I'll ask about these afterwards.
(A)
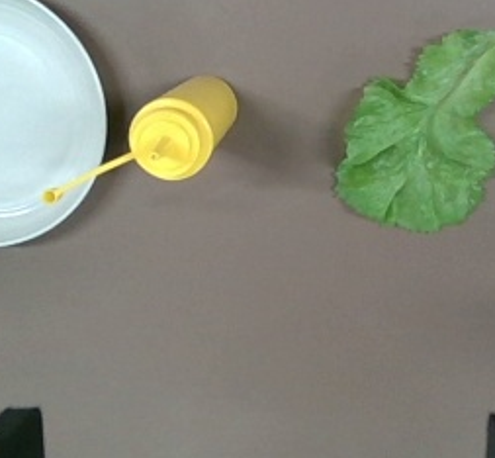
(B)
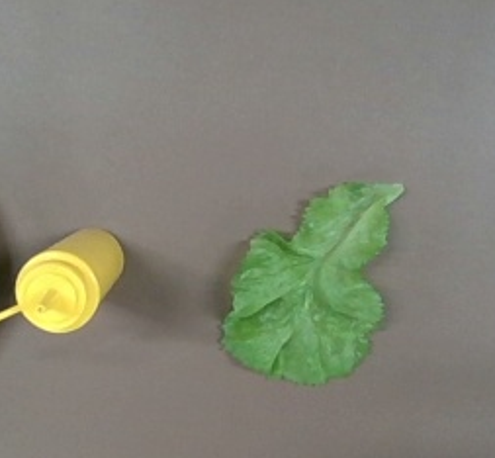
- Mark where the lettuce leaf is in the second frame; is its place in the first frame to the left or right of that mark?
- right
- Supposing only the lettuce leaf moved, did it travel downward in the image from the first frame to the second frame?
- yes
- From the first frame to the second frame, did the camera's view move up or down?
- up
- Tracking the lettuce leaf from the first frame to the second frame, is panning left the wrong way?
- no
